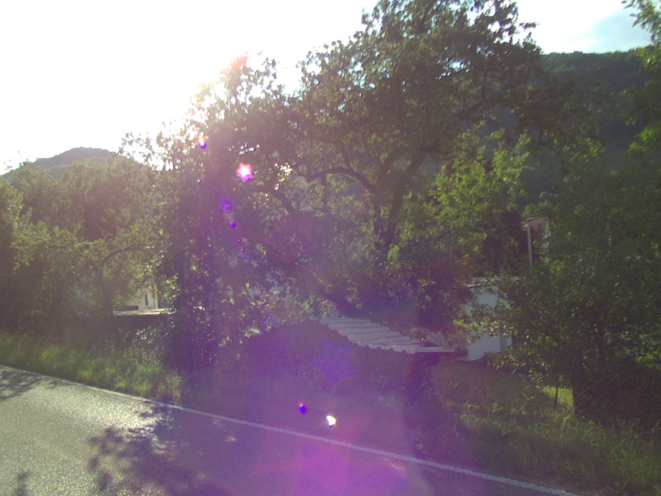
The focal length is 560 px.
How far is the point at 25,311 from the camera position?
1484cm

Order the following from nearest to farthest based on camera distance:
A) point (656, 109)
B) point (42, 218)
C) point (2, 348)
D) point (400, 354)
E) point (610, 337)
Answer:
point (656, 109), point (610, 337), point (400, 354), point (2, 348), point (42, 218)

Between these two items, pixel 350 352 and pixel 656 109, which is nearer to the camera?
pixel 656 109

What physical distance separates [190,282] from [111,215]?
14223 millimetres

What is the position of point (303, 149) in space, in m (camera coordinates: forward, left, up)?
(9.46, 0.47, 1.59)

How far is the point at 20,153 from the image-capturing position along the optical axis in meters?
22.1

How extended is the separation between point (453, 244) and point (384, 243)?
57.4 inches

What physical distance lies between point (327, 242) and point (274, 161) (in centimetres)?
329

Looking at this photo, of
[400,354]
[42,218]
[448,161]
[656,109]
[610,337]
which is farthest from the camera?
[42,218]

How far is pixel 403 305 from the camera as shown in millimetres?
10213

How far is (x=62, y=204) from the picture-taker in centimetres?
2310

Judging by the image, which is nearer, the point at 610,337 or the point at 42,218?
the point at 610,337

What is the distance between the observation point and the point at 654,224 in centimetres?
685

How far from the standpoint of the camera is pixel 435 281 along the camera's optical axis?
10909 mm

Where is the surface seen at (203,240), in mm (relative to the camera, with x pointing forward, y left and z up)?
(8850, 2062, 120)

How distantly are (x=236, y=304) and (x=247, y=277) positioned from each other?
0.71 m

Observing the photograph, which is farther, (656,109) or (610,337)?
(610,337)

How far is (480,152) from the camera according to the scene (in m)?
11.2

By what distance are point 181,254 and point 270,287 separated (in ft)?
5.20

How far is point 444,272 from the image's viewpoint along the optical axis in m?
11.0

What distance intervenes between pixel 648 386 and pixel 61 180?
64.1ft

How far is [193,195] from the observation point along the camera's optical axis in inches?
346

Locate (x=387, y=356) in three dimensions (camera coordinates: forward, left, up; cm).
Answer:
(851, -83, -158)
